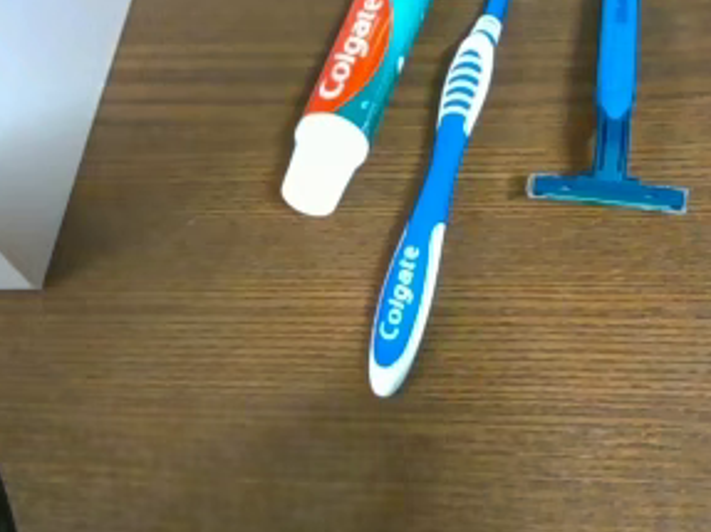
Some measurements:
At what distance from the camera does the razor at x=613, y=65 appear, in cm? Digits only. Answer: 23.1
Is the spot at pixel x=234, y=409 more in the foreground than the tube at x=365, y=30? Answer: yep
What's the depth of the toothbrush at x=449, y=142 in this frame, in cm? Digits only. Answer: 23.3
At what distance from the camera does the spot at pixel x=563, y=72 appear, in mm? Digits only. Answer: 251
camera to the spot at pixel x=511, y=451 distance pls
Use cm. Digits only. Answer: 19.5
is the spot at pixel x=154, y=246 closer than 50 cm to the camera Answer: yep
